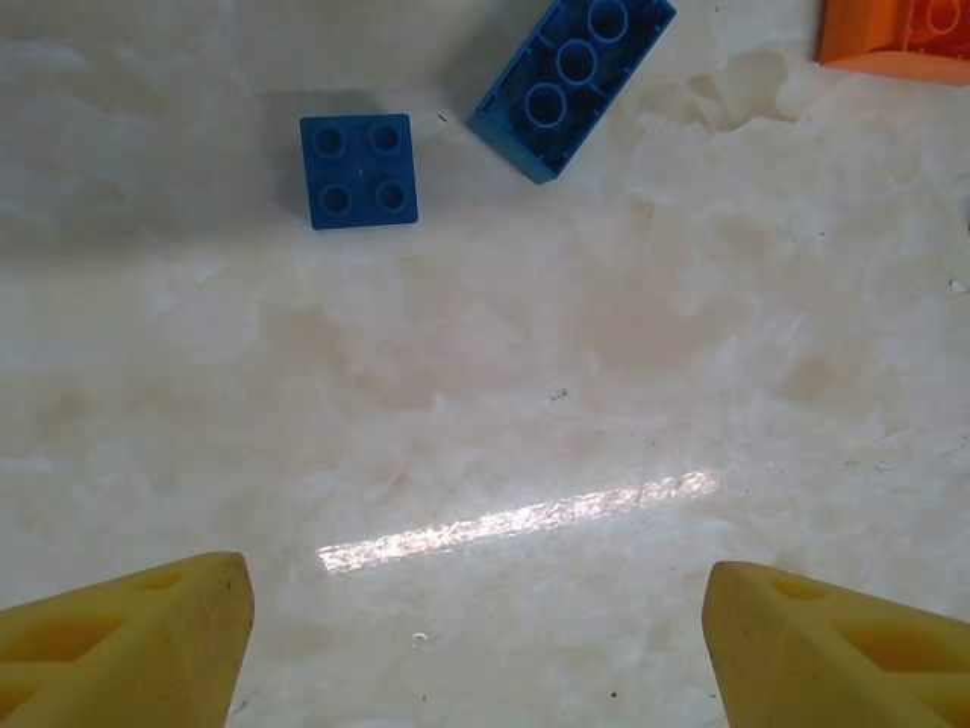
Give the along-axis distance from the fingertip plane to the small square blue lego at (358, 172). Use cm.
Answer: Roughly 11.1 cm.
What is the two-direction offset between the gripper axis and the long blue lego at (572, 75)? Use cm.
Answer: 2.8 cm right; 7.3 cm up.
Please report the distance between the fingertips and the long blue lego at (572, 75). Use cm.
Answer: Roughly 15.6 cm.
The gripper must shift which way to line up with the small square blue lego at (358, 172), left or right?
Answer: Left.
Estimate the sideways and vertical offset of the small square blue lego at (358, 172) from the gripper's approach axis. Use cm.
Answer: 3.5 cm left; 4.7 cm up.
